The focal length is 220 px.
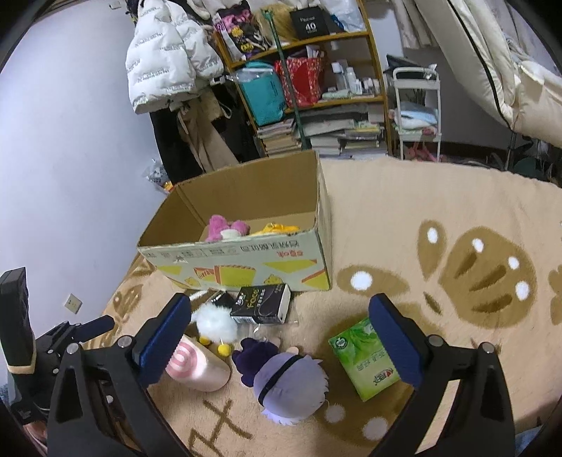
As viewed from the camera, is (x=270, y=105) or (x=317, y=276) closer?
(x=317, y=276)

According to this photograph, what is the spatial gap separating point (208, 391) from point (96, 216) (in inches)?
44.32

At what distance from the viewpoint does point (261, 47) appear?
74.4 centimetres

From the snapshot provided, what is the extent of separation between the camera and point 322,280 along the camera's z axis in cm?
23.7

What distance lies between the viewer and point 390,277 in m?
0.237

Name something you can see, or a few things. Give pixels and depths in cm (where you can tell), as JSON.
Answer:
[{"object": "shelf box", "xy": [309, 23]}, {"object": "doll", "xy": [284, 381], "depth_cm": 16.0}]

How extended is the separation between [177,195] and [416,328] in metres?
0.368

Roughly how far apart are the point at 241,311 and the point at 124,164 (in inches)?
46.89

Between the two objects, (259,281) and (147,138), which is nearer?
(259,281)

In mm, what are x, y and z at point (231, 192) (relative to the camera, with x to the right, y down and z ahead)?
(-77, -66, 337)

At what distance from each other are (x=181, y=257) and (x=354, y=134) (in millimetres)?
1000

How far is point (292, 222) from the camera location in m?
0.346

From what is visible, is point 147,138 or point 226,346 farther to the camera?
point 147,138

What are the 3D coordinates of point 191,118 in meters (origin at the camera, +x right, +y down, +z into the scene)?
(-0.447, -0.583, 0.923)

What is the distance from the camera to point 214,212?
0.378 meters

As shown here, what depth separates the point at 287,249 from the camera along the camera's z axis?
0.199 metres

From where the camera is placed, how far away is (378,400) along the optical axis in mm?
150

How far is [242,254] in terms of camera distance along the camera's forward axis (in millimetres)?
214
